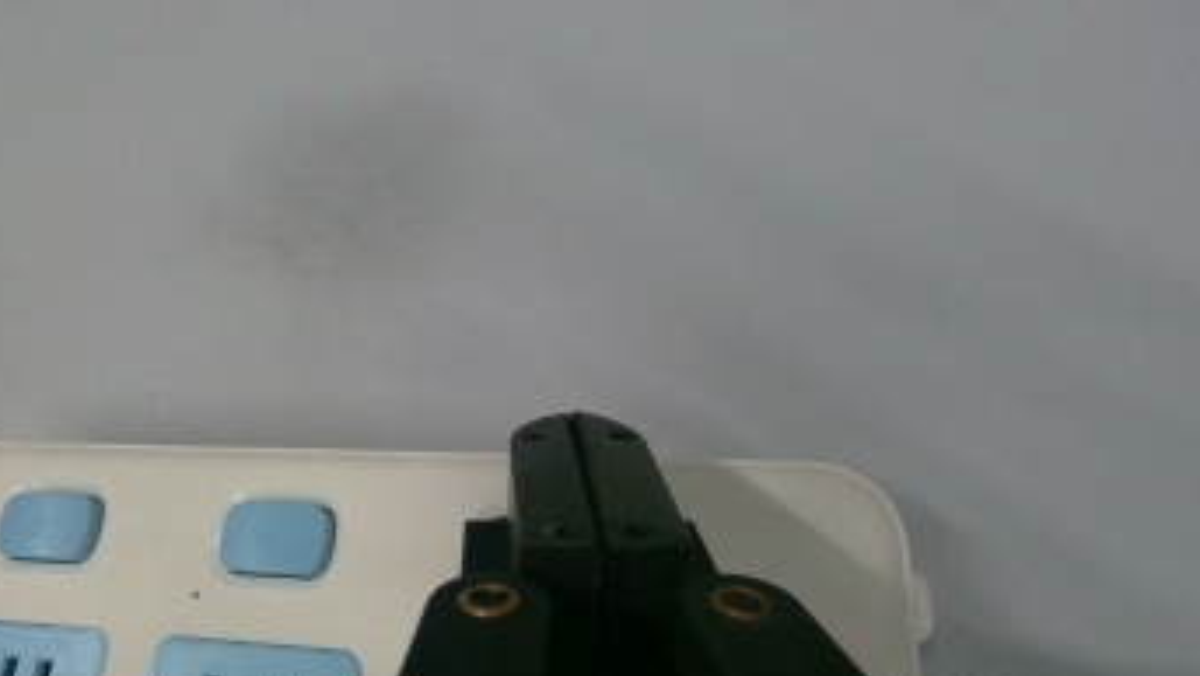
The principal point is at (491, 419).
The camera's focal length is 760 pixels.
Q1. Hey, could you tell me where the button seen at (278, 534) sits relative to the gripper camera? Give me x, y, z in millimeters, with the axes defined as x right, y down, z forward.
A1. (-34, 18, 120)

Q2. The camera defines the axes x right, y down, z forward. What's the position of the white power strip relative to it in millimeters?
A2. (43, 14, 105)

